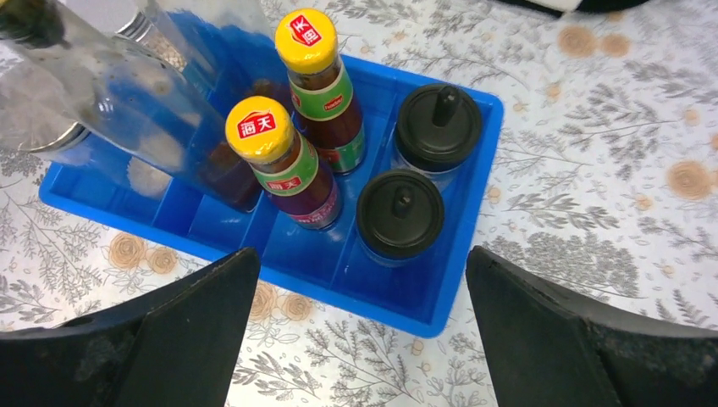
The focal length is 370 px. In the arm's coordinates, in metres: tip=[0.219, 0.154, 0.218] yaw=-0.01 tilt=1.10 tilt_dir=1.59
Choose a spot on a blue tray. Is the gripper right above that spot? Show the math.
Blue tray: pixel (317, 264)
Spot straight below the gripper: (375, 275)
Error right in the picture ≈ -0.055 m
Error up in the picture ≈ 0.010 m
Picture right, in the arm's axes = (cos(yaw), sin(yaw)) = (cos(-0.01), sin(-0.01)) = (1.000, -0.010)
Picture up, in the arm's axes = (-sin(yaw), cos(yaw)) = (0.010, 1.000)
Move = error right × picture right + error up × picture up = -0.055 × (1.000, -0.010) + 0.010 × (0.010, 1.000) = (-0.055, 0.011) m
Target = tip + move = (0.219, 0.154) + (-0.055, 0.011) = (0.164, 0.165) m
Distance to move = √((-0.055)² + 0.011²) = 0.056 m
Lined up (within 0.02 m)? 0.056 ≥ 0.02, so no
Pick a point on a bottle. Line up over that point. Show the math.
Bottle: pixel (330, 119)
Spot straight below the gripper: (375, 275)
Error right in the picture ≈ -0.025 m
Error up in the picture ≈ 0.099 m
Picture right, in the arm's axes = (cos(yaw), sin(yaw)) = (cos(-0.01), sin(-0.01)) = (1.000, -0.010)
Picture up, in the arm's axes = (-sin(yaw), cos(yaw)) = (0.010, 1.000)
Move = error right × picture right + error up × picture up = -0.025 × (1.000, -0.010) + 0.099 × (0.010, 1.000) = (-0.024, 0.099) m
Target = tip + move = (0.219, 0.154) + (-0.024, 0.099) = (0.195, 0.253) m
Distance to move = √((-0.024)² + 0.099²) = 0.102 m
Lined up already (within 0.02 m)? 0.102 ≥ 0.02, so no
